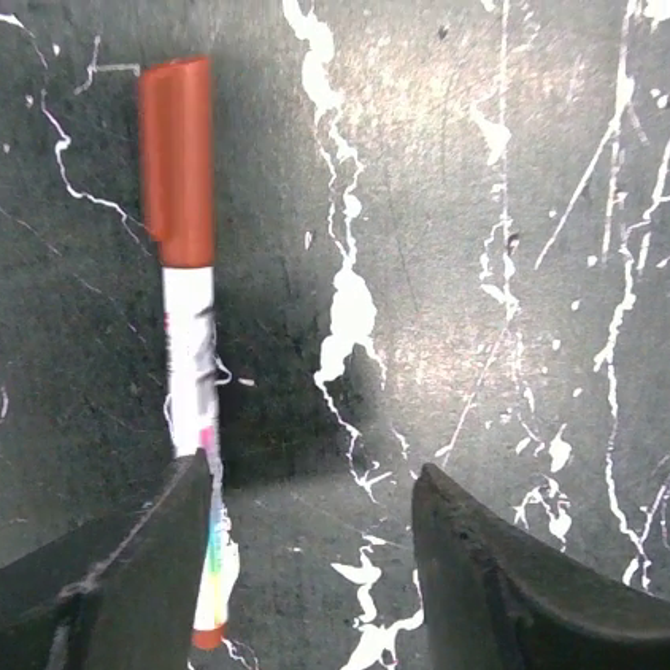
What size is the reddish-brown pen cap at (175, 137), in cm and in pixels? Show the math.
Physical span ≈ 4.0 cm
Edge pixels: (174, 61), (179, 267)
Apparent span = √((179 - 174)² + (267 - 61)²) = 206 px
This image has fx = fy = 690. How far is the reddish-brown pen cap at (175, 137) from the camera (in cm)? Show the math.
Distance from the camera = focal length × physical span / apparent span = 690 × 4.0 / 206 = 13.4 cm
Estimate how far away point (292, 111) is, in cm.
14.6
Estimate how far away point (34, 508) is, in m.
0.170
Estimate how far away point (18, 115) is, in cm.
14.0
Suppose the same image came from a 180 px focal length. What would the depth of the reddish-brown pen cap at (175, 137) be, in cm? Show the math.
Distance from the camera = focal length × physical span / apparent span = 180 × 4.0 / 206 = 3.5 cm
